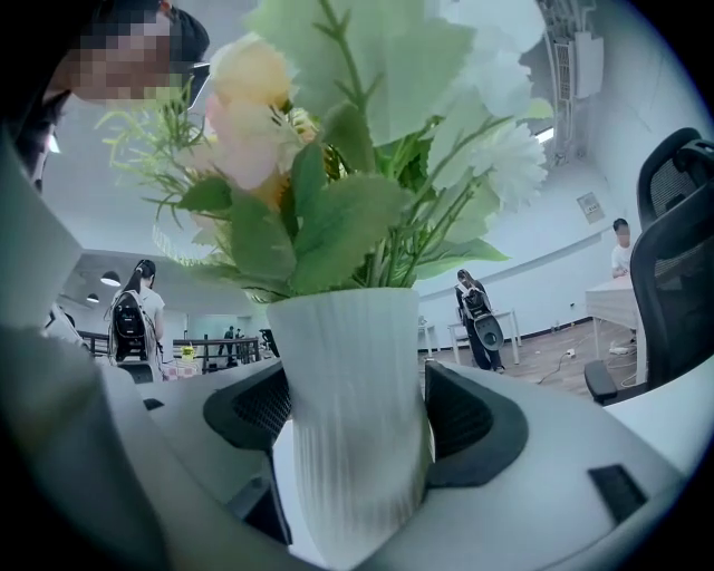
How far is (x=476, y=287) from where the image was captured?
2053 millimetres

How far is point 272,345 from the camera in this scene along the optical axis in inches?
72.24

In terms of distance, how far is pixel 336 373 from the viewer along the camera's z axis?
65mm

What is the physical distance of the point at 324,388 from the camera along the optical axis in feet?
0.217

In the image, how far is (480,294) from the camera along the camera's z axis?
1.950 m

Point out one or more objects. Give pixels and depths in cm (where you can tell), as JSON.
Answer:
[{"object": "white ribbed vase", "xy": [355, 413], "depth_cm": 6.4}, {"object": "black office chair", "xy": [674, 258]}]

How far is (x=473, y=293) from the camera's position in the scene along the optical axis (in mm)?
2007
